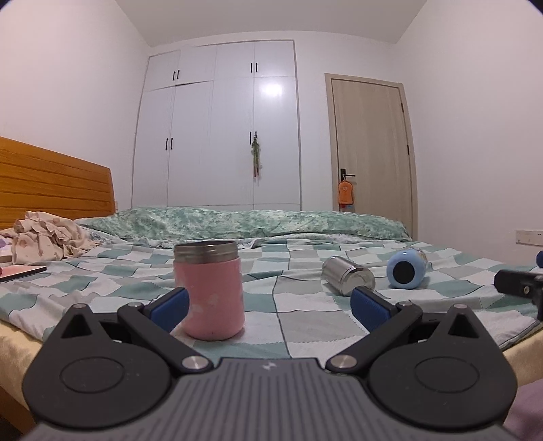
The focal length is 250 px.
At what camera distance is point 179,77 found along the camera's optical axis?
234.2 cm

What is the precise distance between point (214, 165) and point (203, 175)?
0.137 meters

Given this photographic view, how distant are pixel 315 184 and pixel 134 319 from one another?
2.355m

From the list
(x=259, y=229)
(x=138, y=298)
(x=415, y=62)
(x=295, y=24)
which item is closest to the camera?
(x=138, y=298)

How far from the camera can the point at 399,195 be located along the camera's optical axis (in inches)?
91.94

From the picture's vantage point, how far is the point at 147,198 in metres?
2.384

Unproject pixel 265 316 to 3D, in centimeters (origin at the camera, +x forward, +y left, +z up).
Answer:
(34.9, 0.8, -13.0)

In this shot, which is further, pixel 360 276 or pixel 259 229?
pixel 259 229

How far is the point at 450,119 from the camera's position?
1.657 m

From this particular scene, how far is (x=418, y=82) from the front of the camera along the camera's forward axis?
203.0 centimetres

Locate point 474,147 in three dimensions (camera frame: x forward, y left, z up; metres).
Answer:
(1.403, -1.554, 0.602)

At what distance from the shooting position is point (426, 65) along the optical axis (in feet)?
5.944

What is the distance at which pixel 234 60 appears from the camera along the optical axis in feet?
7.634

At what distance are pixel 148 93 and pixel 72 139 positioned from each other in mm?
1282

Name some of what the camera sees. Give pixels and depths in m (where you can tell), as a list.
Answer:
- crumpled cloth [48, 237]
- pink cup [209, 288]: 0.265 m
- bed [305, 326]: 0.310 m
- wooden headboard [51, 183]

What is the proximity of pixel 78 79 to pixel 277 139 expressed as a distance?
75.28 inches

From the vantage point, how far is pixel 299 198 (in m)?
2.353

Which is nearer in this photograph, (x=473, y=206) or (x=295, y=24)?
(x=473, y=206)
